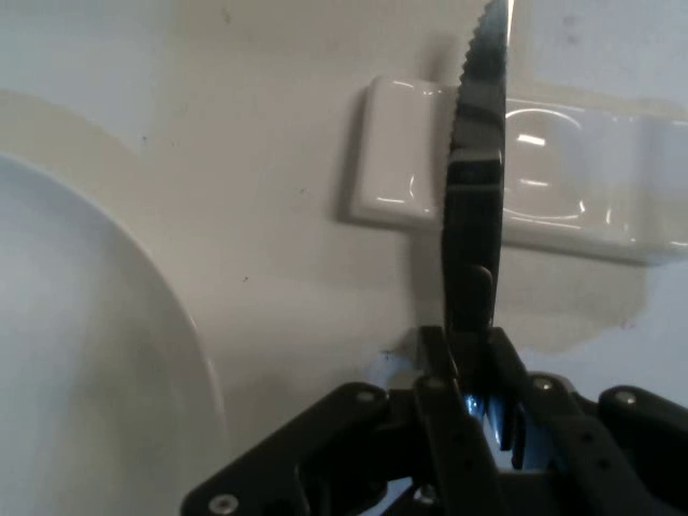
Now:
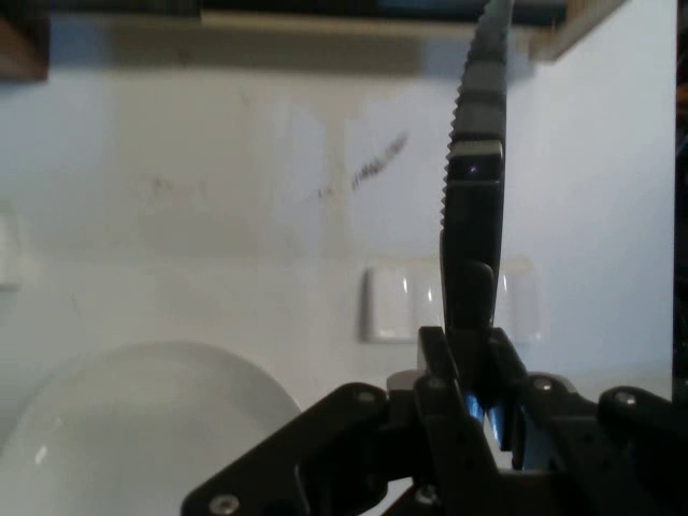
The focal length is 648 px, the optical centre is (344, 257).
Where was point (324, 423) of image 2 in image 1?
on the gripper
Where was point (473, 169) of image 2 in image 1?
moved
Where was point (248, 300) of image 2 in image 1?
[136, 112]
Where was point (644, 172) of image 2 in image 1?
out of view
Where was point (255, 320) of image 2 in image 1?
[143, 153]
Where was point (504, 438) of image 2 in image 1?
on the gripper
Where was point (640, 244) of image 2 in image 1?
out of view
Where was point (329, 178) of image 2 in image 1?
out of view
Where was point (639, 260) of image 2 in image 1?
out of view
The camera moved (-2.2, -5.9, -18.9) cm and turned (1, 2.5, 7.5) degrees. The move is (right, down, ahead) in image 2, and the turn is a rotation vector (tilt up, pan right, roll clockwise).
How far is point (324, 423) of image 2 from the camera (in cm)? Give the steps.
In image 1: it moves with the camera, so can't triangulate
Estimated depth ≈ 12.5 cm
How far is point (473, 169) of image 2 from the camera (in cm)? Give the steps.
In image 1: it moved, so can't triangulate
Estimated depth ≈ 16.5 cm
